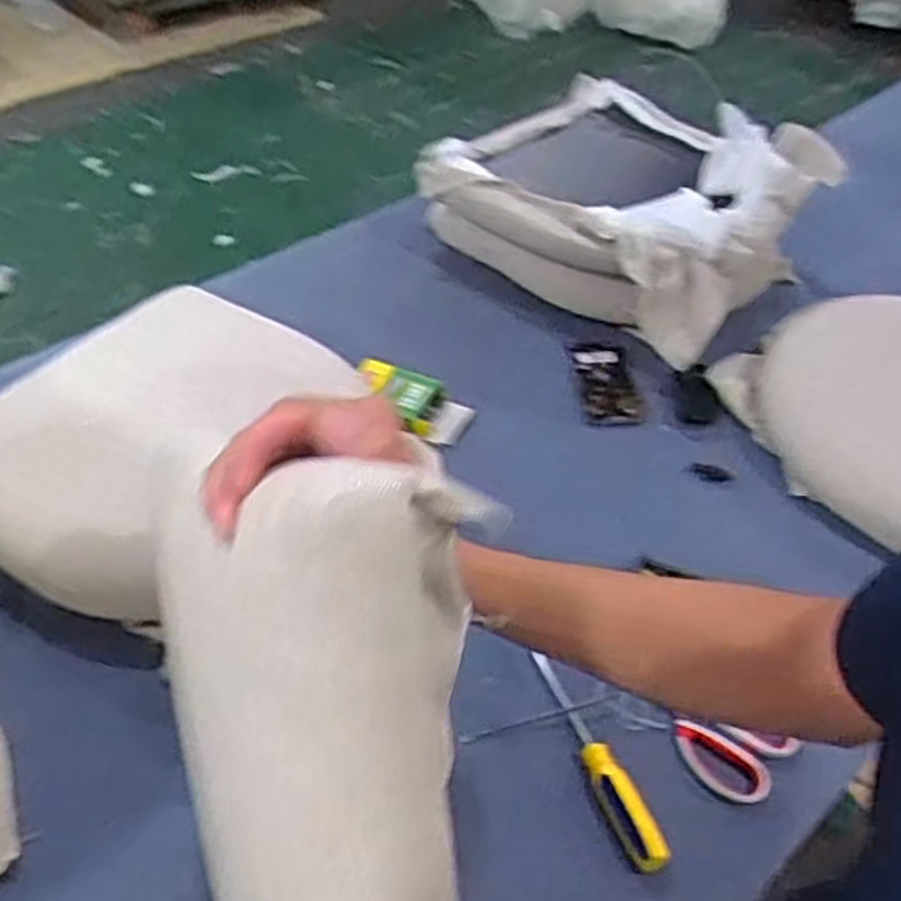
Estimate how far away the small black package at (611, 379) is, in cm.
116.1
